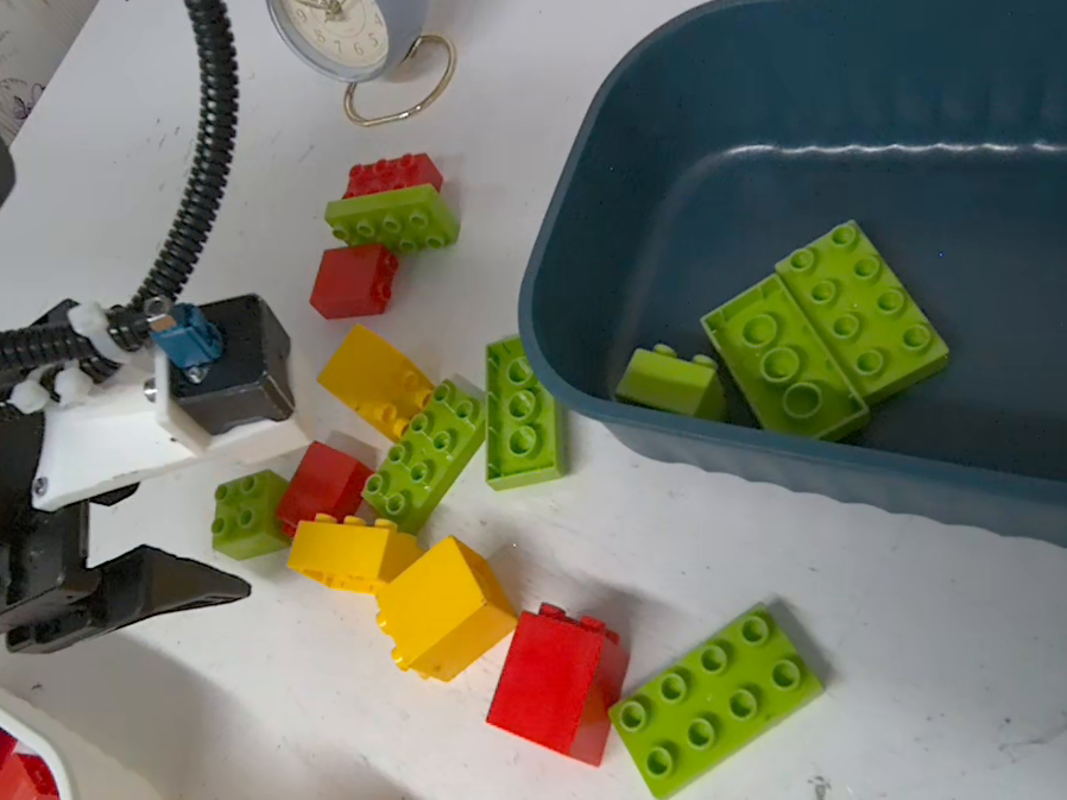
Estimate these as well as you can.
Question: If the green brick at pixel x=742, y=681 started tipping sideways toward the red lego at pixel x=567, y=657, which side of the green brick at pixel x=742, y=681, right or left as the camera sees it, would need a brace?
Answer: left

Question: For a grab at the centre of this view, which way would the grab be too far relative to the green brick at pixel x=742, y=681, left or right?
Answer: left

